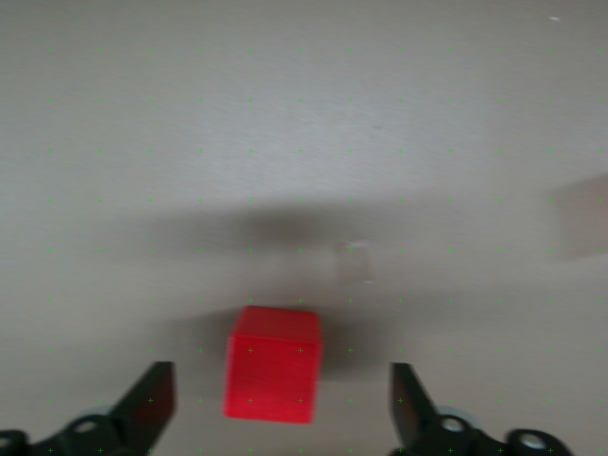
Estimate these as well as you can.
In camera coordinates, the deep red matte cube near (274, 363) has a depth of 19.7 cm.
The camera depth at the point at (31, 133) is 22.3 cm.
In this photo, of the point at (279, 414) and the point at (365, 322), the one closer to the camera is the point at (279, 414).
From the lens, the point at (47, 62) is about 21.9 cm away.
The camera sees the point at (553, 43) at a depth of 22.9 cm.
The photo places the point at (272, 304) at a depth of 24.3 cm.
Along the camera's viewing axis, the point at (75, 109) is 22.3 cm out.
